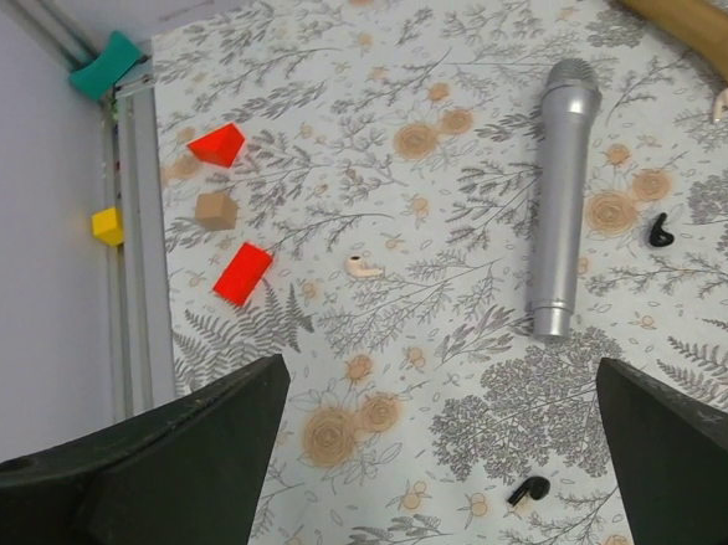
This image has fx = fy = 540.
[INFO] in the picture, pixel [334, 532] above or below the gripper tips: below
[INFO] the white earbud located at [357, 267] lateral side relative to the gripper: left
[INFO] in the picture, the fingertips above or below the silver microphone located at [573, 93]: below
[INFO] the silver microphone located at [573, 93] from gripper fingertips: 13.4 inches
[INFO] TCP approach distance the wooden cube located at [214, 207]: 10.9 inches
